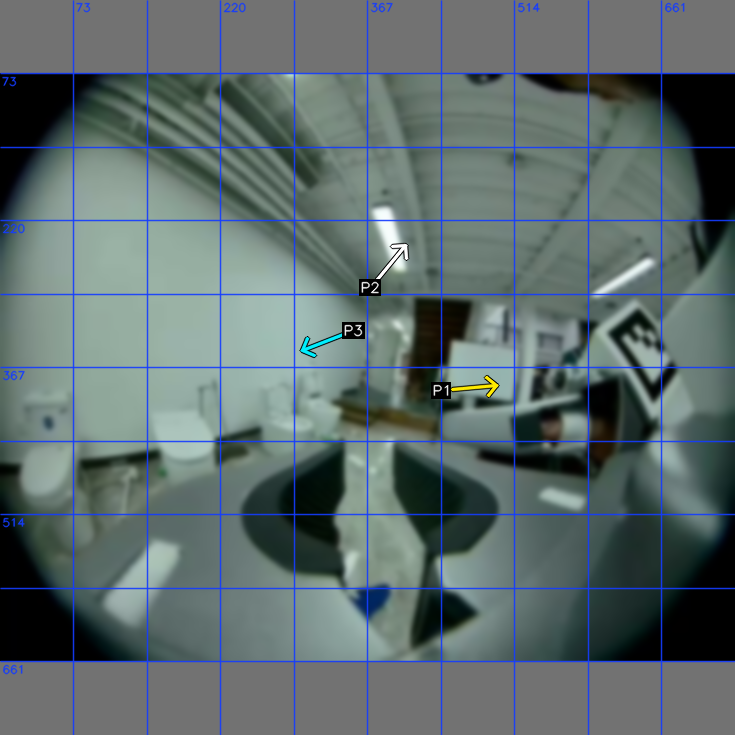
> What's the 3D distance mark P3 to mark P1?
3.08 m
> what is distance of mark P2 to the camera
2.15 m
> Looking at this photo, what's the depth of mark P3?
2.56 m
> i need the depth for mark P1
2.35 m
